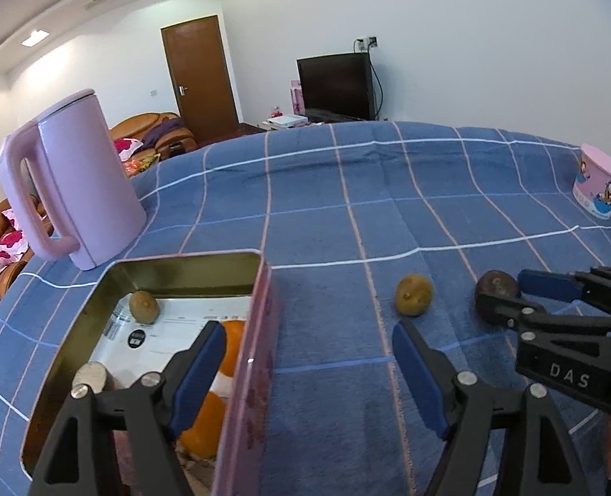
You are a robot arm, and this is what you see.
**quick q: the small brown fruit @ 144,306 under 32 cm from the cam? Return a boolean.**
true

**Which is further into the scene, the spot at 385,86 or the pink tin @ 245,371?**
The spot at 385,86 is the more distant one.

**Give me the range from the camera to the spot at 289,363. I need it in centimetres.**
Looks like 15.7 cm.

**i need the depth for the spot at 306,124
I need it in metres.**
The camera is 1.864 m from the spot at 306,124.

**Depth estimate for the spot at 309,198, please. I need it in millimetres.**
Close to 306 mm.

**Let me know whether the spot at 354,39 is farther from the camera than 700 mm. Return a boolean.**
true

